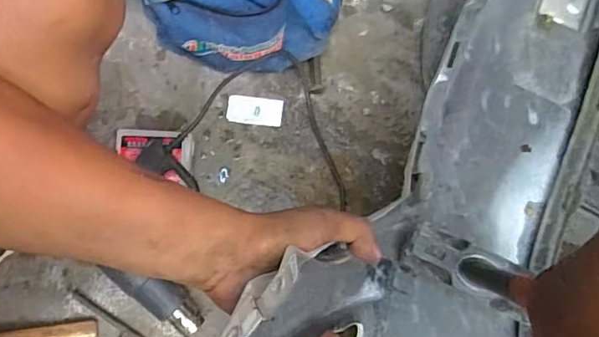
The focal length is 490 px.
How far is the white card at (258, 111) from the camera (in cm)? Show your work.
Edges: (226, 108), (282, 114)
Physical size: about 8.3 cm
Size in the image = sqrt((282 - 226)^2 + (114 - 108)^2) = 56 px
Depth = focal length * physical size / size in the image = 490 * 8.3 / 56 = 72.6 cm
